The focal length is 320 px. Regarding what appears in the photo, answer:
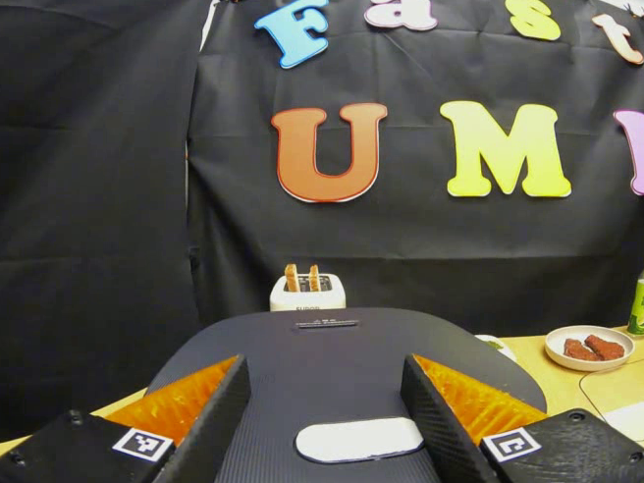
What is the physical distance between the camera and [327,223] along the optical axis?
0.786m

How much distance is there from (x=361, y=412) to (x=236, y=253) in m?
0.771

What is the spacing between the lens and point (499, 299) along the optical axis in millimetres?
679

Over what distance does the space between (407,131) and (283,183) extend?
1.184ft

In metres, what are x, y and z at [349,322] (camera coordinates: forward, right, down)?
(0.249, 0.023, 0.076)

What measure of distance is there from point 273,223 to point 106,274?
465 millimetres

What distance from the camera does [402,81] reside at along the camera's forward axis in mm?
730

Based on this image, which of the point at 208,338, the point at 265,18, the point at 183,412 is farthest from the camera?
the point at 265,18

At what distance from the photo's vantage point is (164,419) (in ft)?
0.276

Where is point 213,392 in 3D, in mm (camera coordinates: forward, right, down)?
(109, -45, 70)

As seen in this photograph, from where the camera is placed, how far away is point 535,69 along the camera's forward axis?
1.998ft

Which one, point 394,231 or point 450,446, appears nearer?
point 450,446

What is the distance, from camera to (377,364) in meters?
0.175

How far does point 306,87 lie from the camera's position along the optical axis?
79.2cm

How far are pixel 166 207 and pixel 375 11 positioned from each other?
930mm

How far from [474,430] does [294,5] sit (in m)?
1.222

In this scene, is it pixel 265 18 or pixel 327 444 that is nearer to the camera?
pixel 327 444

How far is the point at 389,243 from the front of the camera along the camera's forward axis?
0.755m

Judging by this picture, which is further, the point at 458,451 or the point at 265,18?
the point at 265,18

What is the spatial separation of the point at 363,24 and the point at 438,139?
50.0cm

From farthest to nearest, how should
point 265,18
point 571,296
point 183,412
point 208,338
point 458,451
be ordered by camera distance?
point 265,18
point 571,296
point 208,338
point 183,412
point 458,451

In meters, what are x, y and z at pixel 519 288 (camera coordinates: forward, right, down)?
(0.663, 0.494, 0.135)

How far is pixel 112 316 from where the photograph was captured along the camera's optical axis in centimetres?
63.5
